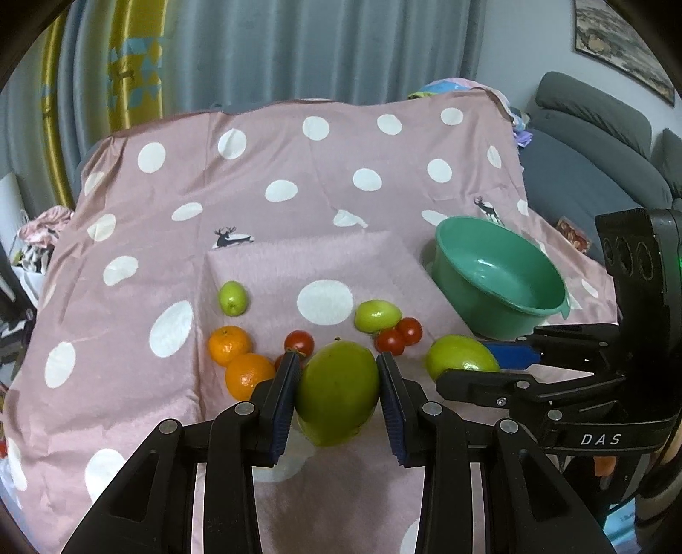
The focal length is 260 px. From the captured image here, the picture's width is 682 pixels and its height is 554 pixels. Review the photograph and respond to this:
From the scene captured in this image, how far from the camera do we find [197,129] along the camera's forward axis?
0.43 meters

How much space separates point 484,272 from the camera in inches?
14.99

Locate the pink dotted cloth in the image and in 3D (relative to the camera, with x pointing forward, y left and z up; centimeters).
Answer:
(298,191), at (51.2, 8.3, 20.5)

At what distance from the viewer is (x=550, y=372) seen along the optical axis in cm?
24.7

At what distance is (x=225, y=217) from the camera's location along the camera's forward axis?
1.448ft

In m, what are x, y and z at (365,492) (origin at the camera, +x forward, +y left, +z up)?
(0.151, -0.020, -0.149)

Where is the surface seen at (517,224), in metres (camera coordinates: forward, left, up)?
(0.580, -0.486, 0.182)

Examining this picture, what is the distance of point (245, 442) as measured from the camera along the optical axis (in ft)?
0.22

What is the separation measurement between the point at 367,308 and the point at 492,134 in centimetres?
67.4

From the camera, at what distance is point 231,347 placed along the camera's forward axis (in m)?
0.22

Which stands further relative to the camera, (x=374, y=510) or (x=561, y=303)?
(x=561, y=303)

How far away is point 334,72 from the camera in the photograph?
767 millimetres

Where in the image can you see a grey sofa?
(596, 163)

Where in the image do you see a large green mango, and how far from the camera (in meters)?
(336, 400), 0.091 meters

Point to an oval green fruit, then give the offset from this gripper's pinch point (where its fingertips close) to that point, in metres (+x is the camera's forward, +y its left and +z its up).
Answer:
(377, 315), offset (0.140, -0.040, 0.009)

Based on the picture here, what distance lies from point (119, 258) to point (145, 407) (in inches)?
11.65

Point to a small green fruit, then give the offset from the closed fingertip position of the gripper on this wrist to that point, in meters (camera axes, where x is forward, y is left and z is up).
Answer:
(232,298), offset (0.144, 0.118, 0.026)

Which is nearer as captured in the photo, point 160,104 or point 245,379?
point 245,379

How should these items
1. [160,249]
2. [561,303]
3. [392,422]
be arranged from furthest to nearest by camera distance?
[160,249] > [561,303] > [392,422]

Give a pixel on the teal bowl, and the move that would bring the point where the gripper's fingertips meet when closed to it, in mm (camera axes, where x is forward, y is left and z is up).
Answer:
(490, 306), offset (112, -160, 18)

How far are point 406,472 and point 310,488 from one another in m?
0.07

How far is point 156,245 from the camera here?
1.202ft

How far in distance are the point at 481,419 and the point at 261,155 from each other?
0.61 meters
